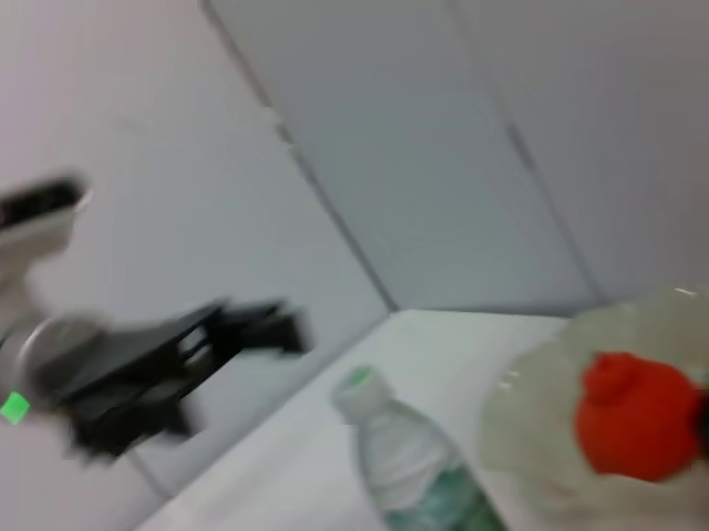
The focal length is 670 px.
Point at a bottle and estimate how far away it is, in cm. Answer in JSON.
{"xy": [422, 487], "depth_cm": 37.0}
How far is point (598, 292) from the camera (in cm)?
65.1
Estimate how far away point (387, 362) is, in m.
0.86
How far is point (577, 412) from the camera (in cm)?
46.2
